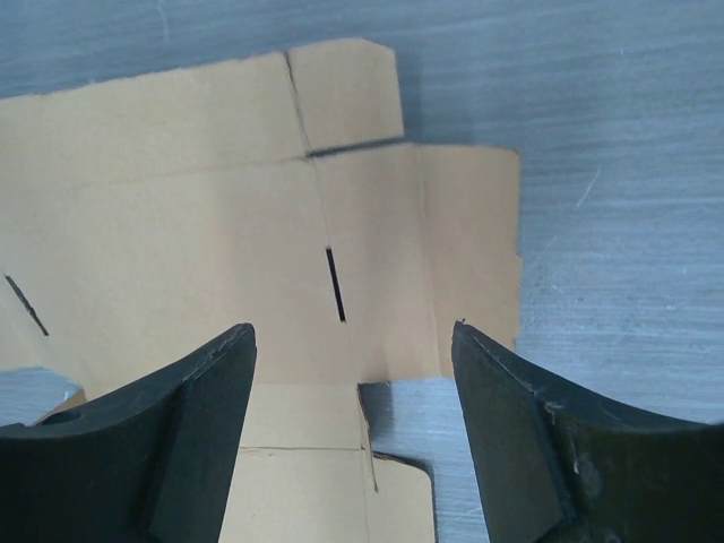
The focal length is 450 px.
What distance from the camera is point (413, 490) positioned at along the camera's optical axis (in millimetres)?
357

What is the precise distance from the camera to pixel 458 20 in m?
0.304

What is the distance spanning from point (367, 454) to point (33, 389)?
1.130 feet

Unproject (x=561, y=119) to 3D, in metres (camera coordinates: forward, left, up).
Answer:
(0.298, -0.139, 0.106)

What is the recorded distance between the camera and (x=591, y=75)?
290 mm

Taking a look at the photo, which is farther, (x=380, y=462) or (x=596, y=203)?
(x=380, y=462)

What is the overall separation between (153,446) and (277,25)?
339mm

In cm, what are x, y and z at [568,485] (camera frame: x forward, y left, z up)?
(6.9, -3.3, -3.3)

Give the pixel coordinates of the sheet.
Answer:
[170, 203]

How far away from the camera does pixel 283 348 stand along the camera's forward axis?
0.348m

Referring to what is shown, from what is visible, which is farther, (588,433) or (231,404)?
(231,404)

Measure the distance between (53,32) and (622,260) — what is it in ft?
1.621

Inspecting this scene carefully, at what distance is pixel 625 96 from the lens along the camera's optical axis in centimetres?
28.7

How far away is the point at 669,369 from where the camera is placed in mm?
304

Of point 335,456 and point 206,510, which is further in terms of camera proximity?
point 335,456

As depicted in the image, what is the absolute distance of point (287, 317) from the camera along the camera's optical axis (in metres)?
0.341

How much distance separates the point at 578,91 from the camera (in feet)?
0.962

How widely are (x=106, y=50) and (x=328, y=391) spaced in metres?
0.342
